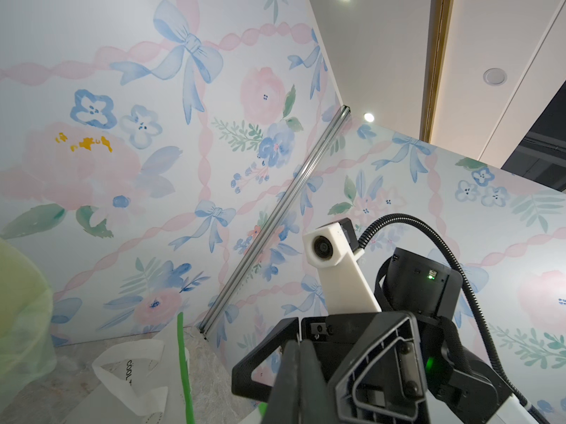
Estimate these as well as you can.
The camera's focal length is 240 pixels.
[INFO] distance from camera to pixel [213, 352]: 31.6 in
[INFO] greater camera distance (pixel [395, 203], pixel [99, 147]): Pixel [395, 203]
[INFO] camera range to pixel [469, 160]: 25.9 in
[INFO] camera depth of pixel [334, 279]: 7.8 in
[INFO] sensor-to-pixel [277, 80] distance: 25.3 in
[INFO] pixel [109, 193] depth: 19.4 in
[INFO] distance pixel [334, 279] to pixel [213, 352]: 30.3 in
